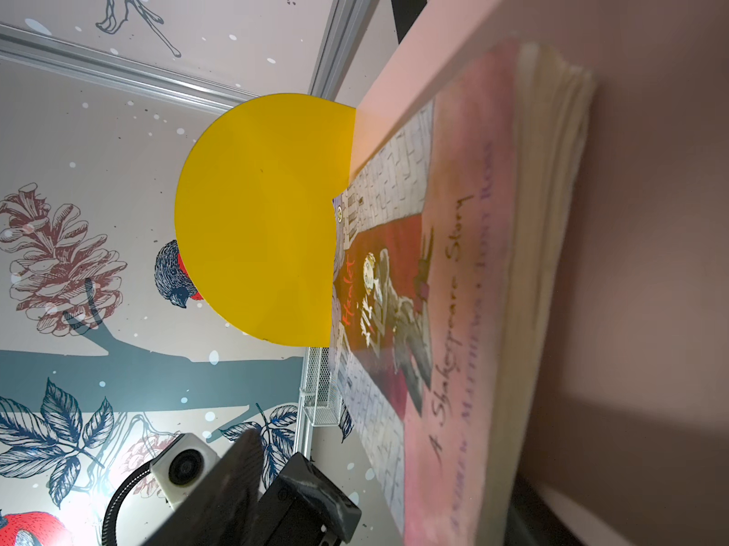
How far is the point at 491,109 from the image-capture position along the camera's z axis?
2.92 inches

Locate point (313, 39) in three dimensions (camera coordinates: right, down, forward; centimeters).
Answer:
(-7.6, -32.5, 45.1)

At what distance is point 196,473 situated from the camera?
0.722ft

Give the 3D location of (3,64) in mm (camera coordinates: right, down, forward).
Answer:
(-578, -313, 486)

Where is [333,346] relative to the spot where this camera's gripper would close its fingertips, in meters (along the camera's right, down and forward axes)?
(-0.022, 0.002, 0.135)

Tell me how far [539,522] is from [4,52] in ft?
2.70

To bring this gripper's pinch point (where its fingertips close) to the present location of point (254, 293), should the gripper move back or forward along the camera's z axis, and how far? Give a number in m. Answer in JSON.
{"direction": "forward", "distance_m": 0.156}

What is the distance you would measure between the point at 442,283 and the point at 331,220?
190 millimetres

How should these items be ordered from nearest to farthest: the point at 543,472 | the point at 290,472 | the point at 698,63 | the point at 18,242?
the point at 698,63 < the point at 543,472 < the point at 290,472 < the point at 18,242

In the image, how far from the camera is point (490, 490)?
69 millimetres

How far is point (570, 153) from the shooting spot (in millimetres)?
68

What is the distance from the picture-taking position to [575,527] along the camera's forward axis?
69 mm

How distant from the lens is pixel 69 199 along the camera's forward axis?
1.709 feet

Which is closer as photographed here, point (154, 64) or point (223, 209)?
point (223, 209)

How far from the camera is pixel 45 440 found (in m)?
0.51

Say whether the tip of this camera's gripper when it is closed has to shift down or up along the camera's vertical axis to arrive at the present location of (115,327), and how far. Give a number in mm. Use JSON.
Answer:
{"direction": "down", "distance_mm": 40}

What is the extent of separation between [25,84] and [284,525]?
729mm

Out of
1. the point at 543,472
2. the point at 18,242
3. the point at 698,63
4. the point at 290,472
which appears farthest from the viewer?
the point at 18,242

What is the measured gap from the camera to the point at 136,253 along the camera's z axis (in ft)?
1.82

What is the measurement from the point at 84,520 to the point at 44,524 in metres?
0.05

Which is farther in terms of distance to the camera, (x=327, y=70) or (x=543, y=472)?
(x=327, y=70)

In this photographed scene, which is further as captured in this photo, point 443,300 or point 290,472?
point 290,472

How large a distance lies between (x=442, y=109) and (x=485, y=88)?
0.02 m

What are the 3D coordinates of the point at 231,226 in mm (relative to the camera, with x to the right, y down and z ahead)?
(-105, -35, 242)

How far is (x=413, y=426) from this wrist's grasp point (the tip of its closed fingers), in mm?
19

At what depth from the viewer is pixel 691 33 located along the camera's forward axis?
54 mm

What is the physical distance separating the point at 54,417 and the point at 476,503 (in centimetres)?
71.9
